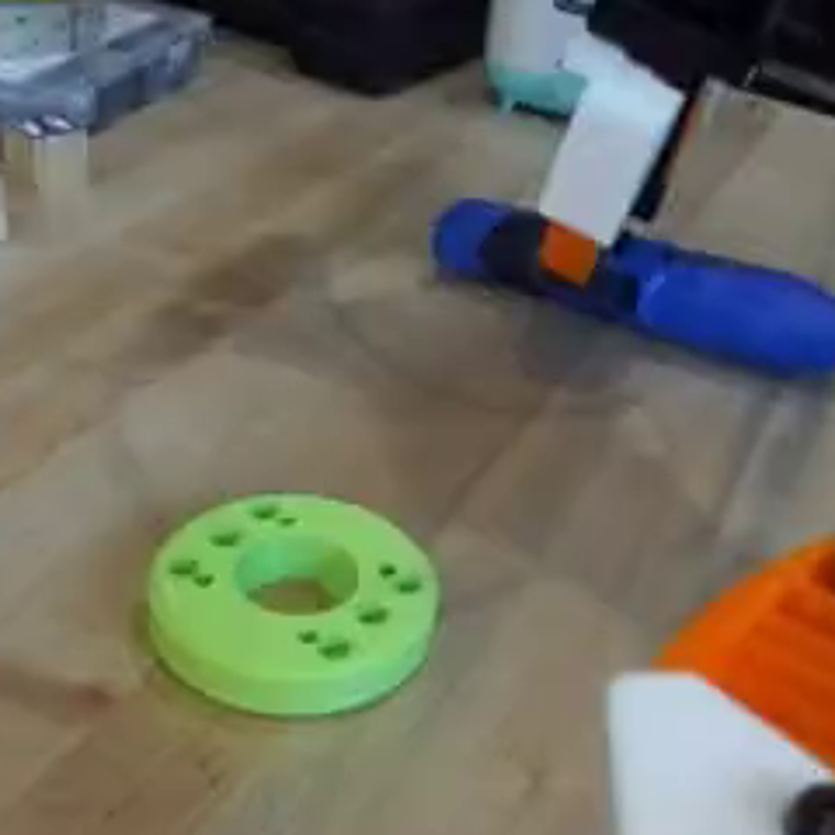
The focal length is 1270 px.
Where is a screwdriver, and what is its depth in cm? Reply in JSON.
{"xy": [749, 314], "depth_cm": 57.1}
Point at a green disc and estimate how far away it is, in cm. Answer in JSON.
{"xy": [293, 586], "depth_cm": 41.4}
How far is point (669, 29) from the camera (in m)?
0.475
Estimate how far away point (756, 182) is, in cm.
80.1
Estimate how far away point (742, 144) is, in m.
0.859
